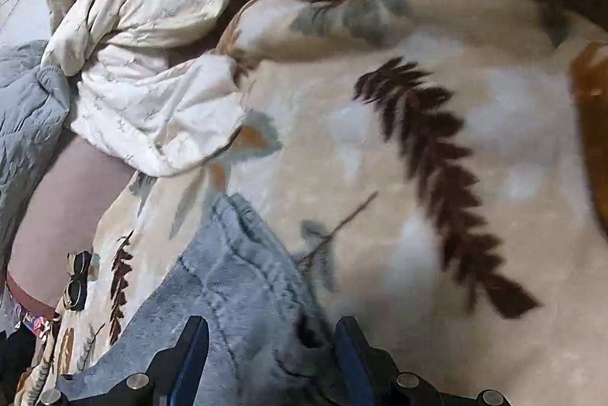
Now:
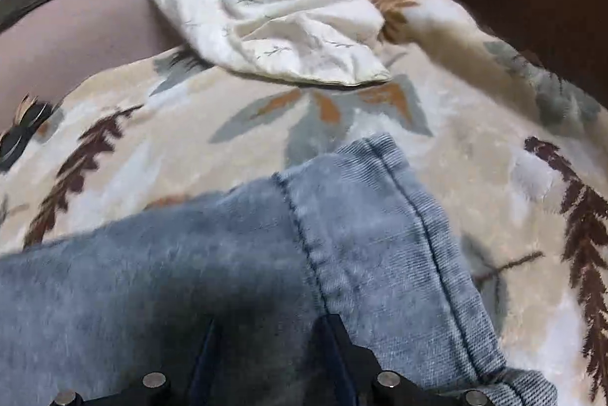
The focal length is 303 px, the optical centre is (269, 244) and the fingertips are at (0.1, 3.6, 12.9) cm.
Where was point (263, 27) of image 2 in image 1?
[168, 131]
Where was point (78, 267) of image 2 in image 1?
[129, 343]
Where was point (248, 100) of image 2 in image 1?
[180, 194]
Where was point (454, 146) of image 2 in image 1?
[295, 145]
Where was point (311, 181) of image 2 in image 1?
[193, 250]
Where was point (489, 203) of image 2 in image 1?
[321, 179]
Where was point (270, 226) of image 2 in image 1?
[185, 284]
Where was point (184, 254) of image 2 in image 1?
[165, 315]
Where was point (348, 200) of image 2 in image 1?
[210, 252]
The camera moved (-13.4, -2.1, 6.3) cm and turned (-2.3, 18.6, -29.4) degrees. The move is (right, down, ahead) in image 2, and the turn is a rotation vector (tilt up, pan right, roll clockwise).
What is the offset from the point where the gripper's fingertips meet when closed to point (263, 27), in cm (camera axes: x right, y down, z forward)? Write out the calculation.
Match in image 1: (168, 131)
Lens distortion: large, but it mostly cancels out here
Without the rotation = (168, 131) rotated by (2.3, -18.6, 29.4) degrees = (133, 32)
Shift in x = 133 - 263 = -130 px
Pixels from centre = 133 - 269 = -136 px
Depth = (focal length × move right - pixels from centre × move ahead) / shift = (303 × (-13.4) - (-136) × 6.3) / (-130) = (-4060.2 - (-856.8)) / (-130) = -3203.4 / (-130) = 24.6 cm
Right of the camera ≈ -0.5 cm
Down from the camera ≈ -21.6 cm
From the fingertips = (right, down, depth) - fingertips = (-0.5, -21.6, 24.6) - (0.1, 3.6, 12.9) = (-0.6, -25.2, 11.7) cm
Would closing now pinch that exact spot? no
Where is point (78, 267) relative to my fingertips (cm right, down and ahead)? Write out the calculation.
Match in image 1: (129, 343)
Lens distortion: too large to triangulate
Estimated depth ≈ 14.0 cm
Right of the camera ≈ -10.3 cm
Down from the camera ≈ 1.2 cm
From the fingertips = (right, down, depth) - fingertips = (-10.3, 1.2, 14.0) - (0.1, 3.6, 12.9) = (-10.4, -2.4, 1.1) cm
Would closing now pinch that exact spot? no
